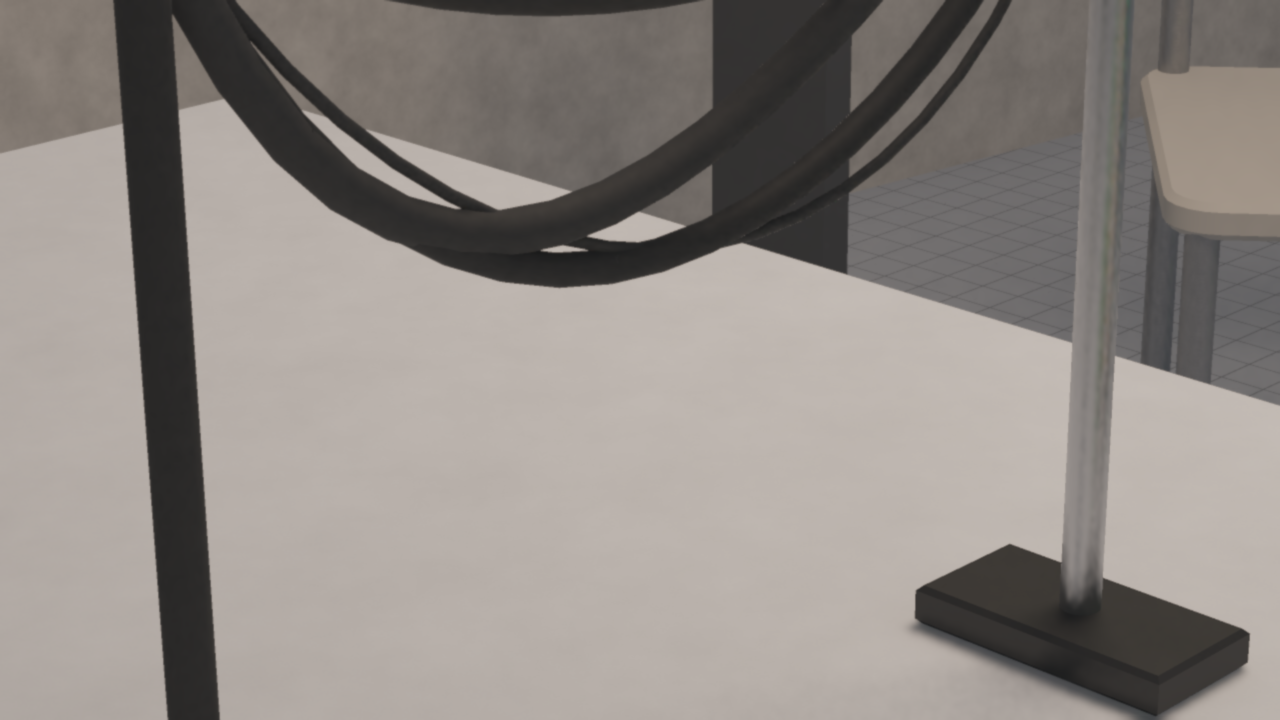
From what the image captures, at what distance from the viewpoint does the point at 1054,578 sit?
3.281ft

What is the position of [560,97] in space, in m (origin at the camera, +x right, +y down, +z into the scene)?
(-0.095, -0.313, 3.392)

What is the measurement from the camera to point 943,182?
149.10 inches

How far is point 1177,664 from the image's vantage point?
0.938 m

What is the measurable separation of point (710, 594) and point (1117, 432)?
227 millimetres

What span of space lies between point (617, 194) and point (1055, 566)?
0.319m

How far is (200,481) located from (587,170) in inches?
109.72

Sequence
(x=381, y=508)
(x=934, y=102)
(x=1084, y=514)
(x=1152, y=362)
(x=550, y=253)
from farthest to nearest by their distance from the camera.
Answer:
1. (x=1152, y=362)
2. (x=381, y=508)
3. (x=1084, y=514)
4. (x=934, y=102)
5. (x=550, y=253)

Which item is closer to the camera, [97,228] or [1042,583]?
[1042,583]

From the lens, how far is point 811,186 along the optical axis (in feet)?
2.664

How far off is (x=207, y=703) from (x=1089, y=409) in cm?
36.5

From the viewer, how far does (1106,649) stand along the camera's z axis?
3.111 ft

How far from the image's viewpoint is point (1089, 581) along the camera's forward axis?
0.968 meters

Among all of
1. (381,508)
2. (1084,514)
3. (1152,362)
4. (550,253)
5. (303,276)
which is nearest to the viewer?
(550,253)

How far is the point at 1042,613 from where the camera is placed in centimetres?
97.4

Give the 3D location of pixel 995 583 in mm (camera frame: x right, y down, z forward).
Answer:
(125, 78, 997)

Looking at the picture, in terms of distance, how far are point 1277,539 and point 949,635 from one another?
15.3cm

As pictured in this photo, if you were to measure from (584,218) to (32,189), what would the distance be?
80.2cm

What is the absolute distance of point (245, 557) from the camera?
41.63 inches

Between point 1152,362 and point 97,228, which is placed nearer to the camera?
point 97,228

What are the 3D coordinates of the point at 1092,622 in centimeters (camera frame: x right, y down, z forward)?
(15.4, 8.9, 96.7)

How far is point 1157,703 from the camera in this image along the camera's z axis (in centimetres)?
93.1

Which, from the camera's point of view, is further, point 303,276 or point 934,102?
point 303,276
